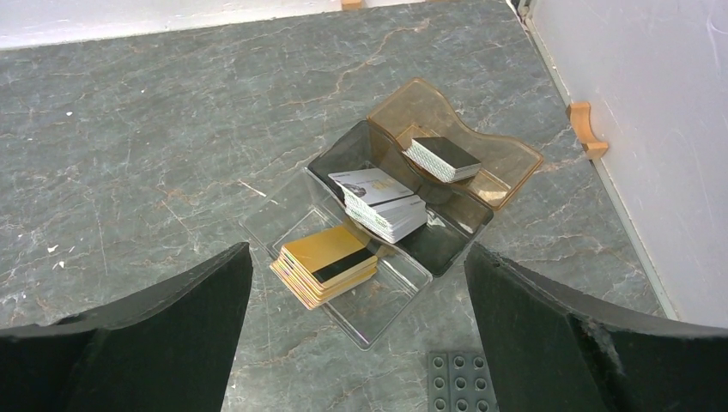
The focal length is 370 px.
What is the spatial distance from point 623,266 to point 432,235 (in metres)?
0.188

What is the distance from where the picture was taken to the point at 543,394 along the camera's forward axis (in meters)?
0.086

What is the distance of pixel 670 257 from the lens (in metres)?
0.378

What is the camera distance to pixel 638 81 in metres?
0.399

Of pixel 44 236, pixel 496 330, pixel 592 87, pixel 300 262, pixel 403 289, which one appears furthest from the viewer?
pixel 592 87

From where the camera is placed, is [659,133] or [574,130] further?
[574,130]

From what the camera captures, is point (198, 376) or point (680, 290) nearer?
point (198, 376)

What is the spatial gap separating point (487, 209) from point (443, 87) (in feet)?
0.731

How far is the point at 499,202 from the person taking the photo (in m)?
0.326

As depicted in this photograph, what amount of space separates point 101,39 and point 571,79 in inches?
27.59

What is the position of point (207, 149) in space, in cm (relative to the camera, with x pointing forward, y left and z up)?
(45.1, 18.9, 7.0)

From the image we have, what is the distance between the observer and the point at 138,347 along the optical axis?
73 mm

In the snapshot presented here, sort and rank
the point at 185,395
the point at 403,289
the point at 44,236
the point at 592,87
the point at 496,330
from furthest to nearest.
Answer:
1. the point at 592,87
2. the point at 44,236
3. the point at 403,289
4. the point at 496,330
5. the point at 185,395

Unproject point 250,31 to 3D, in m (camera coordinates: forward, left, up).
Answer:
(0.555, 0.168, 0.265)

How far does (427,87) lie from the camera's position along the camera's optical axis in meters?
0.399

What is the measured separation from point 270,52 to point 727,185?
1.748 feet

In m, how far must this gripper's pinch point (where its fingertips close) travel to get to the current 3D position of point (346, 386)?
0.219

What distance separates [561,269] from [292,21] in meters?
0.500

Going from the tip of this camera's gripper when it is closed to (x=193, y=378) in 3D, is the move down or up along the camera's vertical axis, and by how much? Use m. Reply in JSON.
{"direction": "down", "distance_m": 0.028}

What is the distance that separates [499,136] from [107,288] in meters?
0.424

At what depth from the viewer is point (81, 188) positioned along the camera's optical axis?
43.3 cm

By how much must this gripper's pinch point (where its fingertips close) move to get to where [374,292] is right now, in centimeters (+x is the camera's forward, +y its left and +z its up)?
(20.7, -1.4, -6.5)

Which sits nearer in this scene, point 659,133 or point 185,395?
point 185,395

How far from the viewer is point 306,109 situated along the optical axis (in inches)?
18.68

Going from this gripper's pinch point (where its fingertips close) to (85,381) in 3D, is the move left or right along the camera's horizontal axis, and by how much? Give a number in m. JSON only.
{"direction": "left", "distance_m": 0.043}

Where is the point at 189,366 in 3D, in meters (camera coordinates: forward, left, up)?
(0.095, 0.044, -0.041)

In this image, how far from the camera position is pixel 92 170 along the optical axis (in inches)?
17.54
